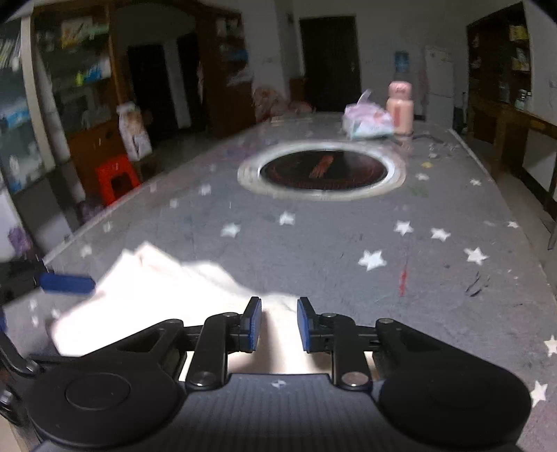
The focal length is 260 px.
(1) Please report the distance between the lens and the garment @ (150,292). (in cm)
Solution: It's about 20.7 cm away.
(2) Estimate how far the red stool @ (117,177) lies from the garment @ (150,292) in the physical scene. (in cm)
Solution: Around 191.5 cm.
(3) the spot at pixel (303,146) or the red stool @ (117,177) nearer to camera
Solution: Looks like the spot at pixel (303,146).
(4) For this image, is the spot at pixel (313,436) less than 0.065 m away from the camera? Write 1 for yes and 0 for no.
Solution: 1
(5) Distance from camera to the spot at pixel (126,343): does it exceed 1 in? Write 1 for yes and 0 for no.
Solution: 1
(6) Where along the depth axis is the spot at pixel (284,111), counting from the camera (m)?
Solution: Roughly 3.411 m.
